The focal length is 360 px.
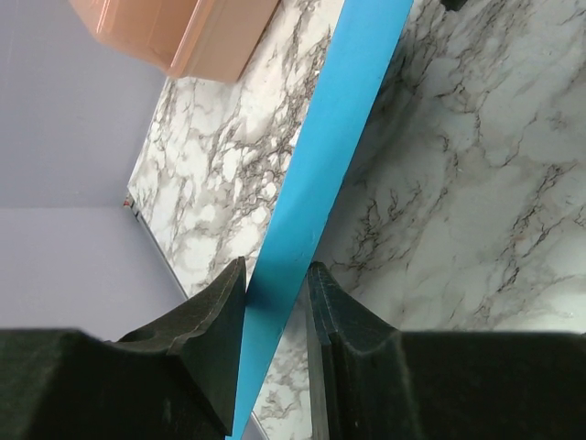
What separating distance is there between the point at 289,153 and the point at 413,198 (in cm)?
18.8

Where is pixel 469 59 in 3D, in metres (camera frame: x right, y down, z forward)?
(0.171, -0.162, 0.349)

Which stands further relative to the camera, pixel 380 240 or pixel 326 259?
pixel 326 259

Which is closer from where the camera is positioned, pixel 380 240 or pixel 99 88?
pixel 380 240

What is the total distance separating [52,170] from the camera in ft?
2.264

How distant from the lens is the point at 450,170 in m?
0.365

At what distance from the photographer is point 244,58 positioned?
527mm

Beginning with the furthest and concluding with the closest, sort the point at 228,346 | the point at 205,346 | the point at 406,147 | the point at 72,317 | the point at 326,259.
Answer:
the point at 72,317 → the point at 326,259 → the point at 406,147 → the point at 228,346 → the point at 205,346

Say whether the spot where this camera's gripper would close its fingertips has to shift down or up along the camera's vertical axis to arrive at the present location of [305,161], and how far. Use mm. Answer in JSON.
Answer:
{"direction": "up", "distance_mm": 41}

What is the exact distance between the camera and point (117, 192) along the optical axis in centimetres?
82.3

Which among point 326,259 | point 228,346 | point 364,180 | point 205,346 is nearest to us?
point 205,346

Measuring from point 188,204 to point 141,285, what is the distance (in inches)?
7.91

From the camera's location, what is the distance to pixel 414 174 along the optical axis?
39.0cm

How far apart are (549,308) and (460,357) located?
1.187 ft

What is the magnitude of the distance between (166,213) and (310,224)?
2.089 ft

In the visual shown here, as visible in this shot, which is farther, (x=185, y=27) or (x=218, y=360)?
(x=185, y=27)

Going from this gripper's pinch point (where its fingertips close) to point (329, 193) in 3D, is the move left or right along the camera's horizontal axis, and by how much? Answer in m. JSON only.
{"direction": "right", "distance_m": 0.018}

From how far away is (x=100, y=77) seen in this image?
62.1 cm

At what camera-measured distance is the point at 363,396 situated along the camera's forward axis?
5.0cm

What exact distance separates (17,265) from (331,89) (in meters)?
0.711

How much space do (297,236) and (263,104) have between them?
437mm

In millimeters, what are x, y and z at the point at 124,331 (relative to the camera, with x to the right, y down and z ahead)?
(-301, 188, 626)

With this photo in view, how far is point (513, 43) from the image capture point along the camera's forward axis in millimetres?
325

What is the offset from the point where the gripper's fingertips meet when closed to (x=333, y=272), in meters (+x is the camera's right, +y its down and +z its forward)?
(0.056, 0.044, 0.315)

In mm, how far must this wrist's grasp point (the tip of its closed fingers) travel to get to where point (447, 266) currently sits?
278

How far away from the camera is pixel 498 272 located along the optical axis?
0.342 meters

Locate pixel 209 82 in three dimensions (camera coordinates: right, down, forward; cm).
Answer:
(-14.6, -24.1, 60.6)
